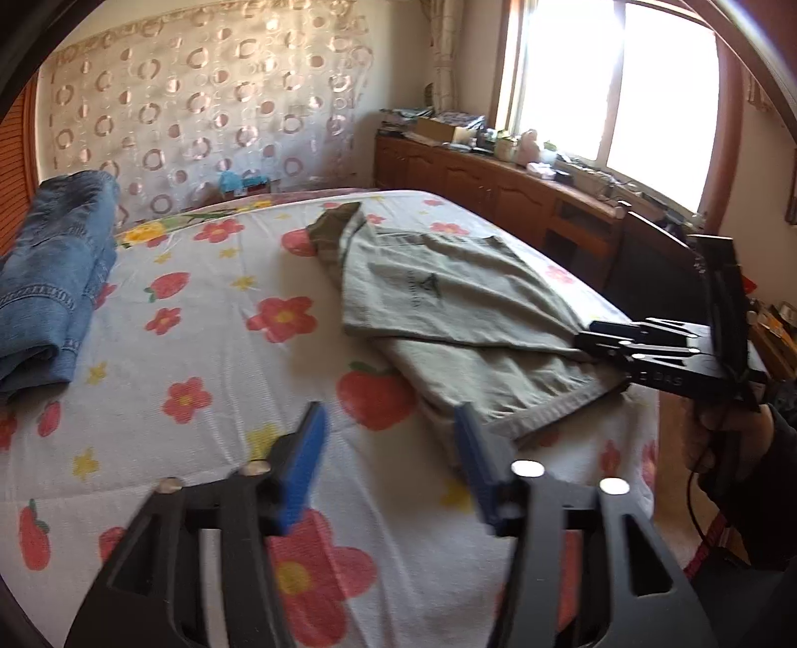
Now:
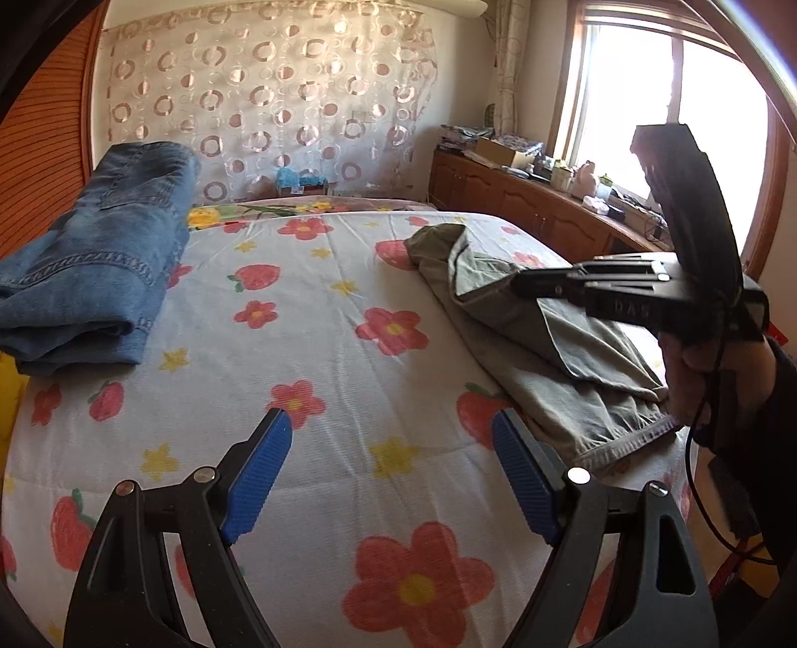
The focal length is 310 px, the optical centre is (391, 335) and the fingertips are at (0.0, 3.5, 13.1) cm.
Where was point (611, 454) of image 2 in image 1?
[521, 426]
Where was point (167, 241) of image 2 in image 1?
[84, 266]
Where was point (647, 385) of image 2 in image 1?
[578, 344]
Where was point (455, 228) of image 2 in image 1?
[352, 206]
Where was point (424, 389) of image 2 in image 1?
[306, 372]
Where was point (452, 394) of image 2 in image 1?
[334, 374]
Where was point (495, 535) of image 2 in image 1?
[375, 522]
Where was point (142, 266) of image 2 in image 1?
[61, 293]
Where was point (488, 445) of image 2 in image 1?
[372, 426]
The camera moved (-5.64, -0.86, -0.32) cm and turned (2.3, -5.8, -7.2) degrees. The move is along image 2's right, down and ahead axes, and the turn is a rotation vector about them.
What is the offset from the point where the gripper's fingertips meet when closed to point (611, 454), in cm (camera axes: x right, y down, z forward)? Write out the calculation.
In image 1: (521, 426)
Lens distortion: too large to triangulate
Depth by eye ≈ 14.2 cm
Right of the camera ≈ 13.4 cm
Down from the camera ≈ 7.2 cm
From the fingertips = (right, down, depth) − fingertips = (13.4, 7.2, 14.2) − (0.0, 3.5, 13.1) = (13.4, 3.7, 1.1) cm
Would the fingertips close on that exact spot? no
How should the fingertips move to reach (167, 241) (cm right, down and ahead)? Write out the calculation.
In image 1: (84, 266)
Lens distortion: too large to triangulate
Depth by eye ≈ 18.4 cm
Right of the camera ≈ -17.2 cm
Down from the camera ≈ -7.3 cm
From the fingertips = (right, down, depth) − fingertips = (-17.2, -7.3, 18.4) − (0.0, 3.5, 13.1) = (-17.2, -10.8, 5.3) cm
Would the fingertips close on that exact spot? no
